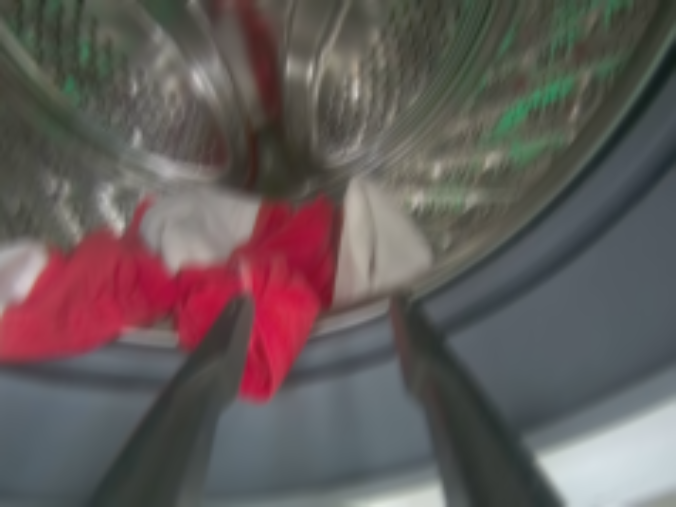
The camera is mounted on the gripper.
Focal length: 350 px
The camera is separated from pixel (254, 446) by 136 mm.
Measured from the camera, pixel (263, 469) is 131 mm away.
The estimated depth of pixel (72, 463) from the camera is 120 mm.
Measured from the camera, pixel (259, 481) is 128 mm away.
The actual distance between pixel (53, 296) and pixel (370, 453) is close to 150 mm.
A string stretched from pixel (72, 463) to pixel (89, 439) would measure 9 mm.
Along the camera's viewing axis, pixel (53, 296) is 142 mm out.
